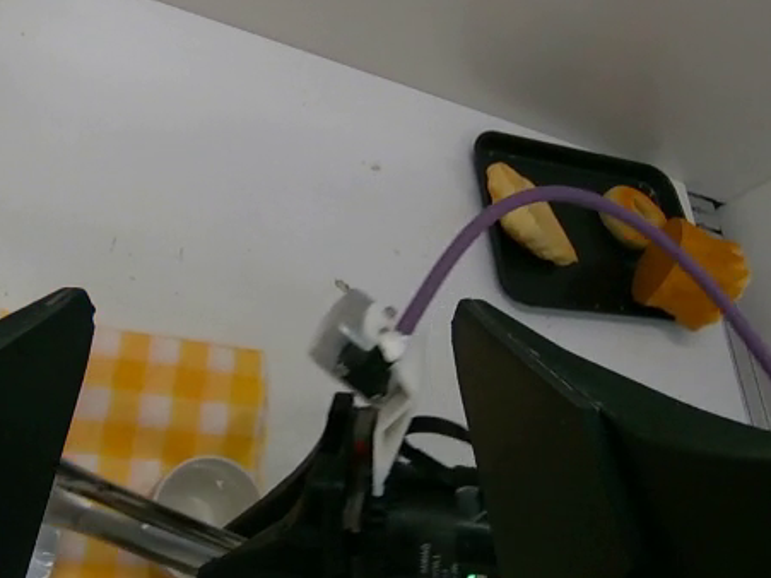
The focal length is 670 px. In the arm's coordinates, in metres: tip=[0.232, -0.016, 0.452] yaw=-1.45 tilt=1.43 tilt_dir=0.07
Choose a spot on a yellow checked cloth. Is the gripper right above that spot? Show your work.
Yellow checked cloth: at (164, 401)
Going straight down, the gripper lands at: (71, 527)
Error right in the image ~ 0.056 m
Error up in the image ~ 0.099 m
Image right, in the arm's axes = (cos(yaw), sin(yaw)) = (cos(-1.45), sin(-1.45)) = (0.121, -0.993)
Image up, in the arm's axes = (-sin(yaw), cos(yaw)) = (0.993, 0.121)
Move = error right * image right + error up * image up = 0.056 * (0.121, -0.993) + 0.099 * (0.993, 0.121) = (0.105, -0.044) m
Target = tip + move = (0.232, -0.016) + (0.105, -0.044) = (0.337, -0.060) m
Distance to move = sqrt(0.105**2 + (-0.044)**2) = 0.114 m
Lined up (within 0.02 m)? 0.114 >= 0.02, so no
